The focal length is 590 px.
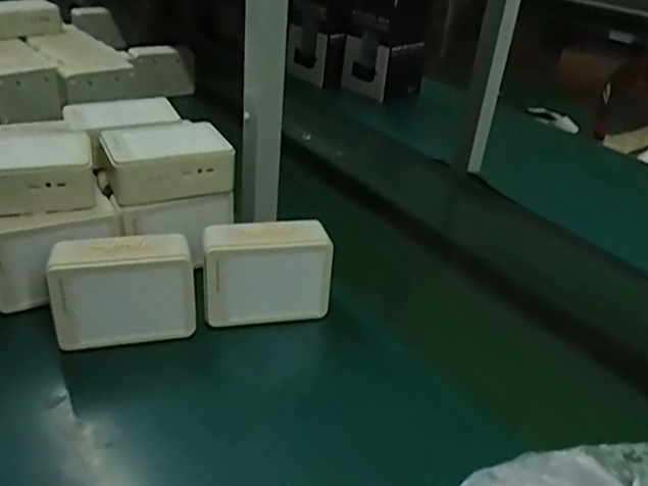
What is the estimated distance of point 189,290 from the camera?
24.46 inches

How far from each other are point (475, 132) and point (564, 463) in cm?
64.8

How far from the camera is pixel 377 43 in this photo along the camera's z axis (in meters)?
1.292

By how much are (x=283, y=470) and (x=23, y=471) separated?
265 millimetres

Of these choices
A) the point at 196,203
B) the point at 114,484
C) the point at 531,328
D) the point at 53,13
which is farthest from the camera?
the point at 53,13

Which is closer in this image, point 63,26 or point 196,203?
point 196,203

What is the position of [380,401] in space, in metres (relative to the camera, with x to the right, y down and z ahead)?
(0.067, 0.189, 0.709)

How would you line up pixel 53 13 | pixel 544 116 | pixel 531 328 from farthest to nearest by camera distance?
pixel 544 116 → pixel 53 13 → pixel 531 328

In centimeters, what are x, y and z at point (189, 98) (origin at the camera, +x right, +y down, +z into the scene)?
(-27.7, -29.7, 122.4)

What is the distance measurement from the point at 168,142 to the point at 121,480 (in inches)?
15.64

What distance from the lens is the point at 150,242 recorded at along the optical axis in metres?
0.608

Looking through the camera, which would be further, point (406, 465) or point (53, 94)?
point (53, 94)

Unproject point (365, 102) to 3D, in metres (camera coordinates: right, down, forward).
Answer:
(0.098, -0.328, 1.390)

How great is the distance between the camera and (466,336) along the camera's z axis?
75.0cm

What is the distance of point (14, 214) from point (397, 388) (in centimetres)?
47.7

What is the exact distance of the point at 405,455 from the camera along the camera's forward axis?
73.3 centimetres

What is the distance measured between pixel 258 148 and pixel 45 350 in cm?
34.2

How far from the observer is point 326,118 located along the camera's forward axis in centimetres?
141.4

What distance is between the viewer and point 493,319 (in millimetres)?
759

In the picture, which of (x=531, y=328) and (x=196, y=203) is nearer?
(x=196, y=203)

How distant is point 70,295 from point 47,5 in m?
0.728

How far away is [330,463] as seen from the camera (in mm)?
686

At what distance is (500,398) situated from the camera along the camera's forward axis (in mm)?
776
